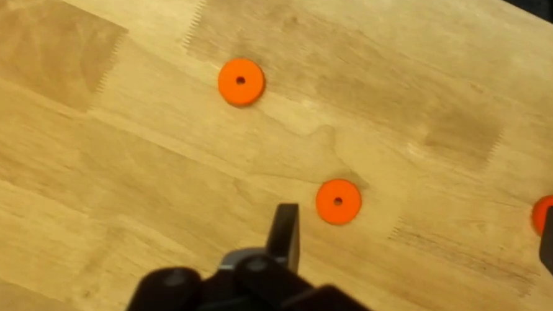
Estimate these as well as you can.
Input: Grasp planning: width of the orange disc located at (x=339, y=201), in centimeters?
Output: 3.8 centimeters
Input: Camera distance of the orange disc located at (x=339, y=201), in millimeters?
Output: 379 millimeters
